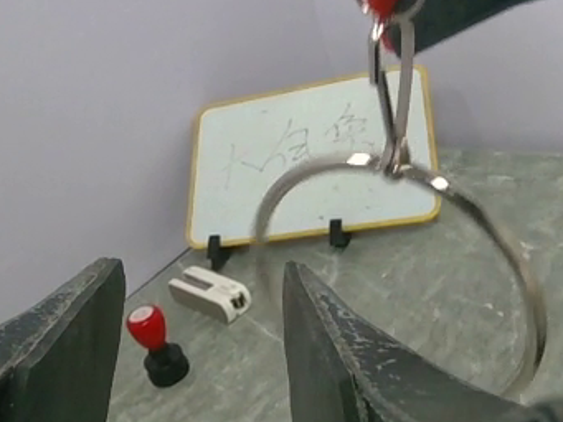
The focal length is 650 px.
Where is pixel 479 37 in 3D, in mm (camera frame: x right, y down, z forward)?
(245, -217, 821)

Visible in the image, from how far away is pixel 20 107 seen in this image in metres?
0.673

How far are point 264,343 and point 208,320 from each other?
0.085 m

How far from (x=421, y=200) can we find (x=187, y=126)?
1.044 ft

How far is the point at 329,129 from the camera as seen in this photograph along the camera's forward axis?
78.6cm

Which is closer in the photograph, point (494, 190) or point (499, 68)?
point (494, 190)

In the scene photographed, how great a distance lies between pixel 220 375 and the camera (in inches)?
23.72

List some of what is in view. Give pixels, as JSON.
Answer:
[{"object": "thin silver wire keyring", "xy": [491, 243]}]

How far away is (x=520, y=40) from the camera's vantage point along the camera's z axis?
2.597ft

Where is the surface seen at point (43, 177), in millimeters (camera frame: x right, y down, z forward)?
(-266, -38, 703)

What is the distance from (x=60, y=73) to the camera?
70.0 centimetres

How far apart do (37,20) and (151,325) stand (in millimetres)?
353

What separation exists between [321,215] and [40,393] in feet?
2.145

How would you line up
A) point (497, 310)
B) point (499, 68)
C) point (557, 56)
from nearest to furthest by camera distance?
point (497, 310) → point (557, 56) → point (499, 68)

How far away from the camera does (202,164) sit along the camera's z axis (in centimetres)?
82.2

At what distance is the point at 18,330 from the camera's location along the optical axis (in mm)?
96

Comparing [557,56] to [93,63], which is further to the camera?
[557,56]

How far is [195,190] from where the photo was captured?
0.806m
